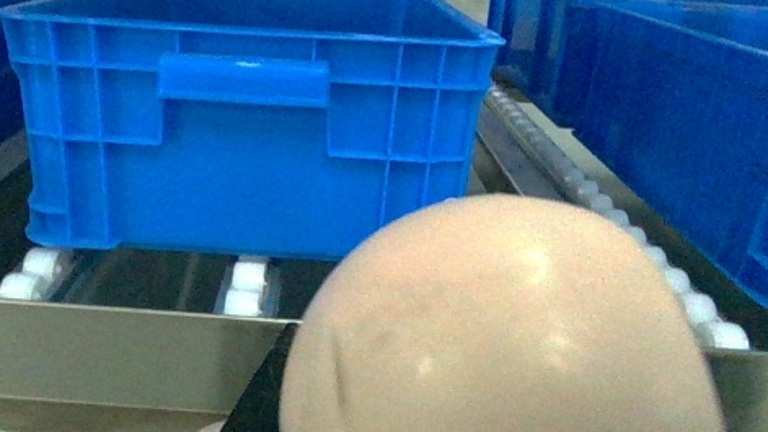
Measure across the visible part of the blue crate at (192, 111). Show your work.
Physical size: about 29.2 cm
Edges: (26, 104), (475, 124)
Size in pixels = sqrt((475 - 26)^2 + (124 - 104)^2) = 449 px
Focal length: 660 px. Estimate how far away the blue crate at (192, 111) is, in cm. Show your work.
Distance from the camera = focal length * physical size / size in pixels = 660 * 29.2 / 449 = 42.9 cm
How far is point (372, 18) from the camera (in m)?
0.806
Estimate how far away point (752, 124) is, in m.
0.470
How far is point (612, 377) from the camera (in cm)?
6.9
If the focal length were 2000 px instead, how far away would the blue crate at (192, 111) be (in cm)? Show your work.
Distance from the camera = focal length * physical size / size in pixels = 2000 * 29.2 / 449 = 130.1 cm
